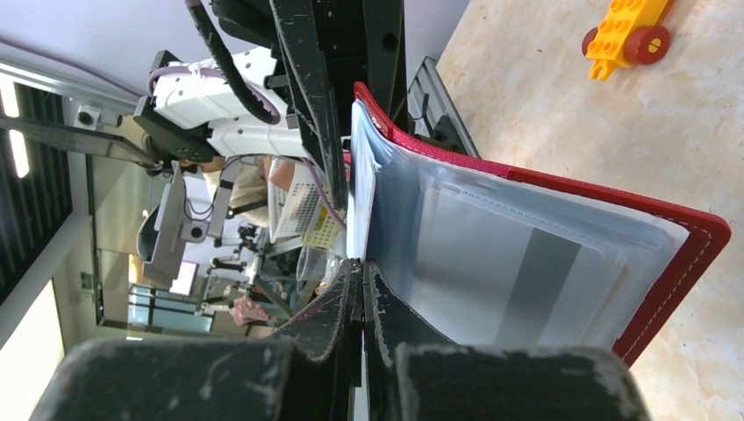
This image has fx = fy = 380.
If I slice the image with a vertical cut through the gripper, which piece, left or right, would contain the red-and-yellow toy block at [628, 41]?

Right

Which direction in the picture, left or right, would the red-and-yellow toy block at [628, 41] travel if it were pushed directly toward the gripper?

Left

